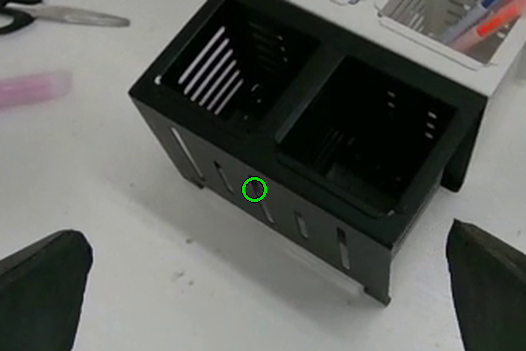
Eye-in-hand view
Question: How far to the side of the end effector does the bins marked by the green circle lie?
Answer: left: 15 millimeters

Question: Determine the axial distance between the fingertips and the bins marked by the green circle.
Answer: roughly 157 millimeters

